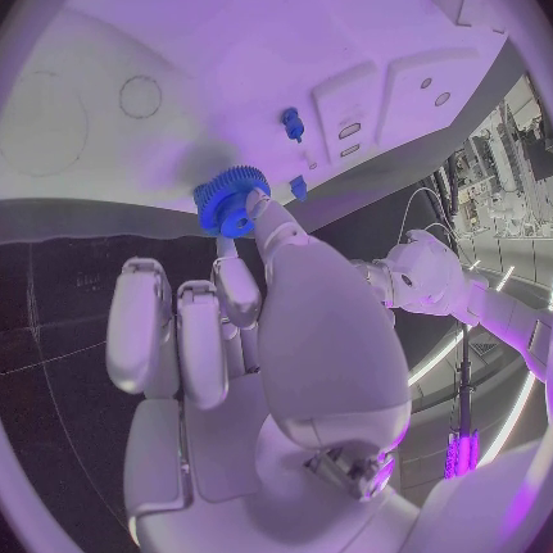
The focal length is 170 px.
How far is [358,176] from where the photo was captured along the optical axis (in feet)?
0.90

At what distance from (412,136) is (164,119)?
29.0cm

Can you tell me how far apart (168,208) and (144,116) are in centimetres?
10.5

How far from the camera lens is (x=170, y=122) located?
0.252 ft

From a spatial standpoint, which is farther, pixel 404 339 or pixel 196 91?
pixel 404 339

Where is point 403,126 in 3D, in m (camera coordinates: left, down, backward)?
(-0.151, -0.140, -0.142)

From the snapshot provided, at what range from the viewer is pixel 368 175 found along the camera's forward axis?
283 millimetres

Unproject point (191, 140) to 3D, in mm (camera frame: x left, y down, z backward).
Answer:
(60, -77, -99)

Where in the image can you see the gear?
(234, 200)

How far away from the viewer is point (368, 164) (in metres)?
0.24

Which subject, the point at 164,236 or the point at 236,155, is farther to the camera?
the point at 164,236

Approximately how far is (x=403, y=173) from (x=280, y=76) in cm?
41.2

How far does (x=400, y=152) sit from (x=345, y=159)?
131mm

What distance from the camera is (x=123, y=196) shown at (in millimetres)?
108

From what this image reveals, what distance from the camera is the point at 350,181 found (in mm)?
290

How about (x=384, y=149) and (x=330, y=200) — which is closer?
(x=384, y=149)

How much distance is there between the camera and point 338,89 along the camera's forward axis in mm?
90

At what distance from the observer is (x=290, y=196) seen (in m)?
0.27
